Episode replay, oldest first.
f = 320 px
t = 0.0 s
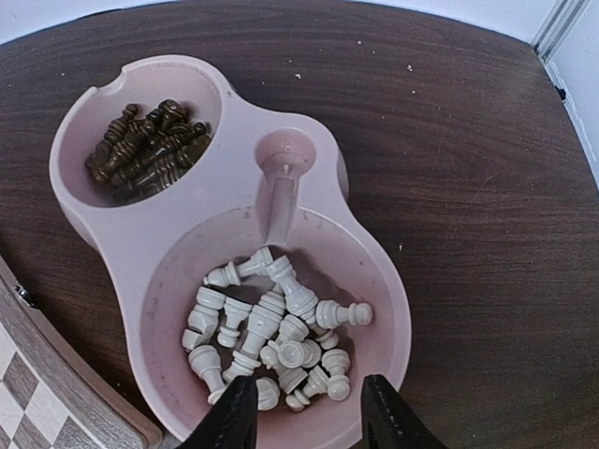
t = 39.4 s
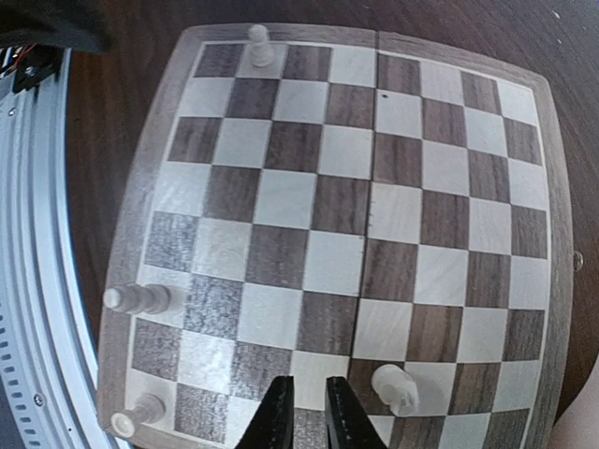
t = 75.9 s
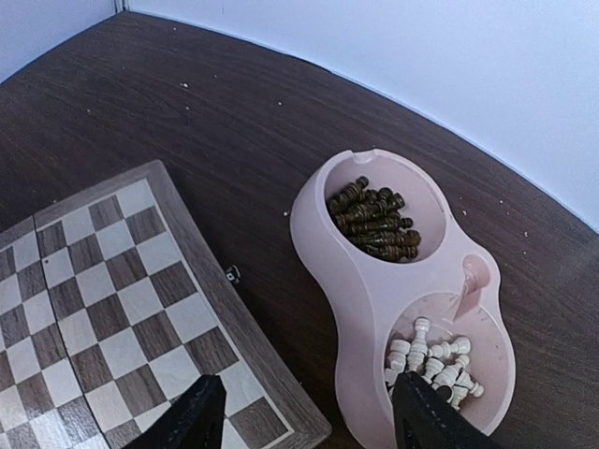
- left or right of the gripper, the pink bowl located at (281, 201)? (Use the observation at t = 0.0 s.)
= left
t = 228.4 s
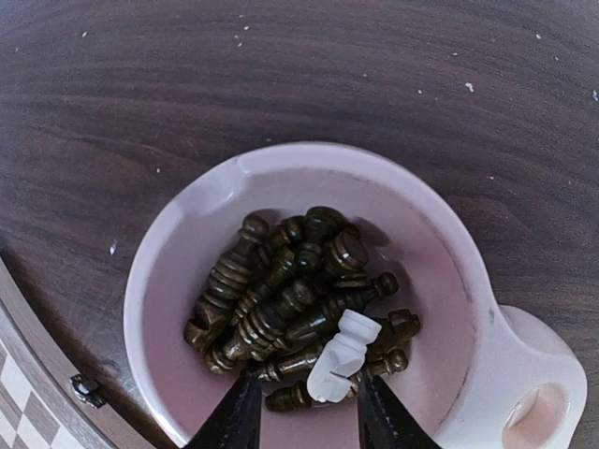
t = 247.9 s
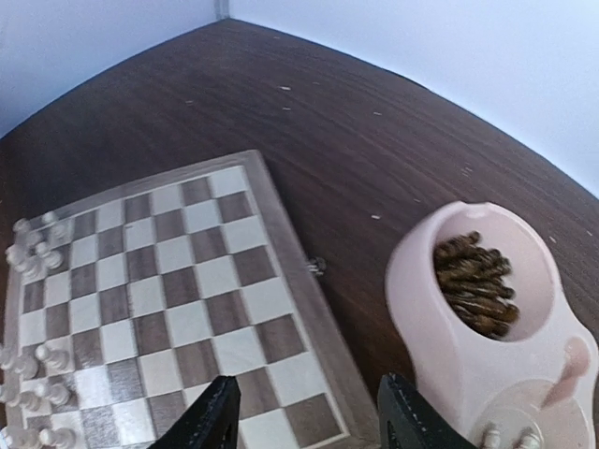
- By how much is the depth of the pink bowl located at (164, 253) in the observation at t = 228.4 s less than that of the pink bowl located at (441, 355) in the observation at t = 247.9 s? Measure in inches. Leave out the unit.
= 3.3
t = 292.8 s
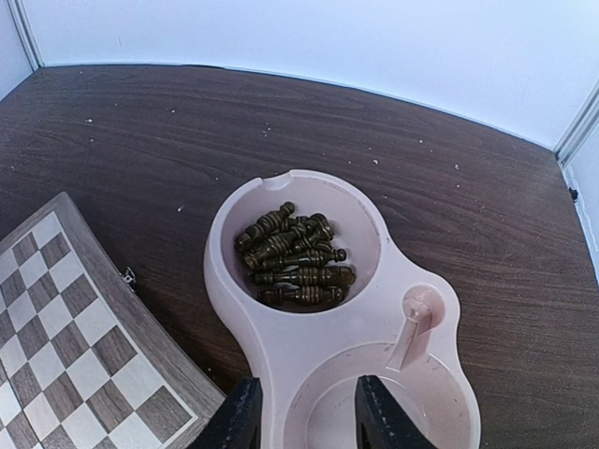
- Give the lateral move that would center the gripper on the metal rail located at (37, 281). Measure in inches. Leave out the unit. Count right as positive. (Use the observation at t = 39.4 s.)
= -8.3
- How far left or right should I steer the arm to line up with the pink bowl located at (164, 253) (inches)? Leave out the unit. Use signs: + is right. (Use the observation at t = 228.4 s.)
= -2.1
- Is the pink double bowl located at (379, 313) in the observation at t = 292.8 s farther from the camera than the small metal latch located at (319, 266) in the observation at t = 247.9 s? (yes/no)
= no
